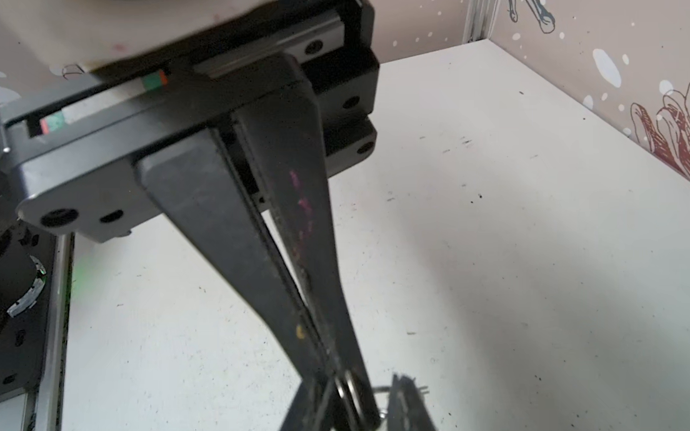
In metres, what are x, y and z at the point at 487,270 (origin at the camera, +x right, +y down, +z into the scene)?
(0.148, 0.050, 0.440)

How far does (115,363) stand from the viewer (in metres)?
0.389

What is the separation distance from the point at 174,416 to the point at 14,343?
0.161 m

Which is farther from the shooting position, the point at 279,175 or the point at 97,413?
the point at 97,413

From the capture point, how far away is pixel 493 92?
0.652 metres

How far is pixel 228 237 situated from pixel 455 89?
2.060 ft

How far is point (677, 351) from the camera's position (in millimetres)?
384

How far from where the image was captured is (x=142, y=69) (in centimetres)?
10.6

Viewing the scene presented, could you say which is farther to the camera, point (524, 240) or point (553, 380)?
point (524, 240)

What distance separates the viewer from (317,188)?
0.104 m

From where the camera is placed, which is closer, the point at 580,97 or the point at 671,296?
the point at 671,296

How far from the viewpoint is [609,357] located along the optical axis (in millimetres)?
382

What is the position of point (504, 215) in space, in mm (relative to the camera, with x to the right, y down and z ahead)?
(185, -3, 488)

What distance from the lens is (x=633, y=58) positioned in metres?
0.569

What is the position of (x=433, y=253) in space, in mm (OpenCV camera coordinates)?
(95, 35, 455)

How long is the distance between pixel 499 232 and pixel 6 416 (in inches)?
18.53

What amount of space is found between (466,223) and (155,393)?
339 mm

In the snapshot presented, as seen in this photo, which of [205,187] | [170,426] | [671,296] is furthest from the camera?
[671,296]

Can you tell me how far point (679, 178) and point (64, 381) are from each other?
0.700 meters

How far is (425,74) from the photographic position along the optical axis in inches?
27.01

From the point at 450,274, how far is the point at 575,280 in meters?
0.125

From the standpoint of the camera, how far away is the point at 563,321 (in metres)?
0.405

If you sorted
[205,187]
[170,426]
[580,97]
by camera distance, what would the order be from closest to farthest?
1. [205,187]
2. [170,426]
3. [580,97]
